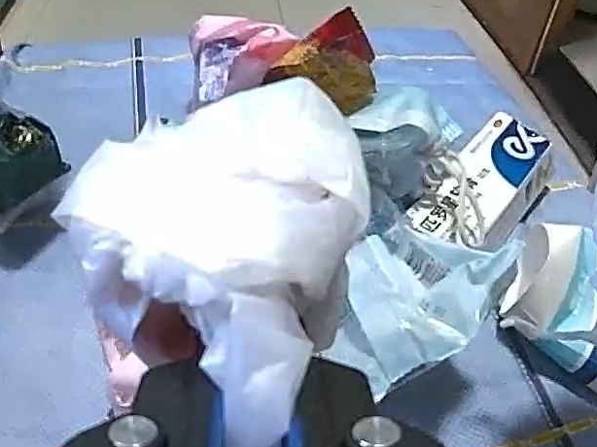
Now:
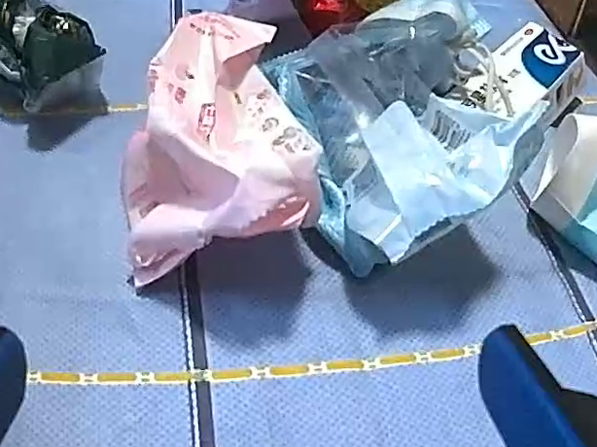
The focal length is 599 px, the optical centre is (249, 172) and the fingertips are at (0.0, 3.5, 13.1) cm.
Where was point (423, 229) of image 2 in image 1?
[399, 375]
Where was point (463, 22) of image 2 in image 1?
[434, 132]
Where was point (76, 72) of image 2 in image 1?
[41, 191]
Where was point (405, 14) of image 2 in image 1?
[376, 123]
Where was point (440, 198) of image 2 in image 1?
[416, 342]
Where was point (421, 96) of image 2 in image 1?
[392, 214]
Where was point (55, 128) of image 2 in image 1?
[22, 243]
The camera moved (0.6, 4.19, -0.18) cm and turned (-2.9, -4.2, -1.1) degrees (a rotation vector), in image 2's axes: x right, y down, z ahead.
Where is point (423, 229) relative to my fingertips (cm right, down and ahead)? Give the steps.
In image 1: (399, 375)
Lens distortion: too large to triangulate
Depth: about 19.5 cm
Right of the camera: about 5.9 cm
Down from the camera: about 1.9 cm
From the fingertips = (right, down, depth) - fingertips = (5.9, 1.9, 19.5) - (0.0, 3.5, 13.1) = (5.9, -1.6, 6.4) cm
Between the fingers? no
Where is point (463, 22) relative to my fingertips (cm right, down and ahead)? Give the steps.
In image 1: (434, 132)
Lens distortion: too large to triangulate
Depth: about 27.6 cm
Right of the camera: about 10.6 cm
Down from the camera: about -7.4 cm
From the fingertips = (right, down, depth) - fingertips = (10.6, -7.4, 27.6) - (0.0, 3.5, 13.1) = (10.6, -10.9, 14.5) cm
Between the fingers? no
